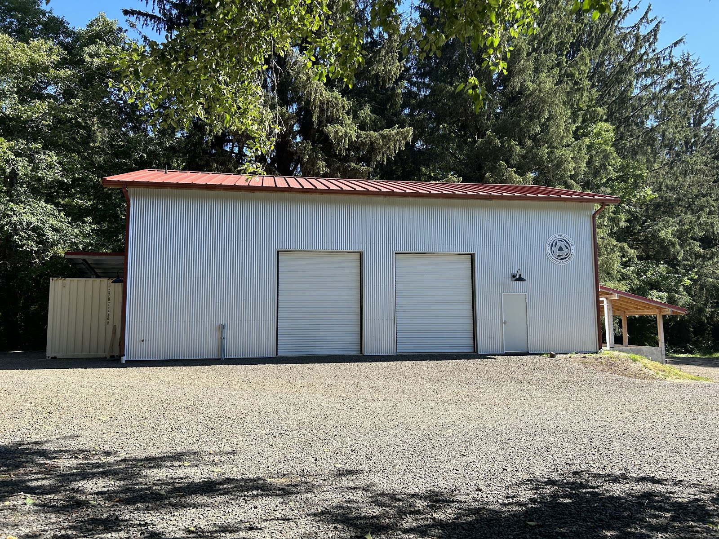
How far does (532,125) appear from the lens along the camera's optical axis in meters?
25.0

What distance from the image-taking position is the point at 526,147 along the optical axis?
25.0 meters

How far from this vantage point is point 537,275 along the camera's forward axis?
15.2m

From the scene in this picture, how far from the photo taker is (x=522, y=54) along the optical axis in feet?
81.8

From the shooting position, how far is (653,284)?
97.2 feet

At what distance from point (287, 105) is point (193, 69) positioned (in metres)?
17.2

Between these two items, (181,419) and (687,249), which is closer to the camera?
(181,419)

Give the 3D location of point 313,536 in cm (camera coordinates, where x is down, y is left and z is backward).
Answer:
(157, 27, -318)

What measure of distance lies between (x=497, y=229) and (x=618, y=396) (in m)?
7.22

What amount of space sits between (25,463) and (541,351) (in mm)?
13329

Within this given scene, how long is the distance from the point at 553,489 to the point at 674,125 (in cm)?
3440

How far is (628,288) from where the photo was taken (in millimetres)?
28156

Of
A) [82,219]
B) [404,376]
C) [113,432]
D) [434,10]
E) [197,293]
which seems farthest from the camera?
[434,10]

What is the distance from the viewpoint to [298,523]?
337 cm

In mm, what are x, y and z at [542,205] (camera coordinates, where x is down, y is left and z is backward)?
(-1811, -5203, -15461)

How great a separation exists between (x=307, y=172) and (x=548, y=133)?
37.7 feet

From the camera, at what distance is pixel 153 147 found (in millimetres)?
20672

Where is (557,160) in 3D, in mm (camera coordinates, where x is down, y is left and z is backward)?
(-5021, -9062, -24906)

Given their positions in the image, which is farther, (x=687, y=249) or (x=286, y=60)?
(x=687, y=249)

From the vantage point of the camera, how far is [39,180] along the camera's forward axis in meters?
18.4

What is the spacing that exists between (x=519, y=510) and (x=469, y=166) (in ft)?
78.4

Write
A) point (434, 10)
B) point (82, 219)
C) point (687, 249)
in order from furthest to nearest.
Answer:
point (687, 249), point (434, 10), point (82, 219)

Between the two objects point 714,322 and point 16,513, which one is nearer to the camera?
point 16,513
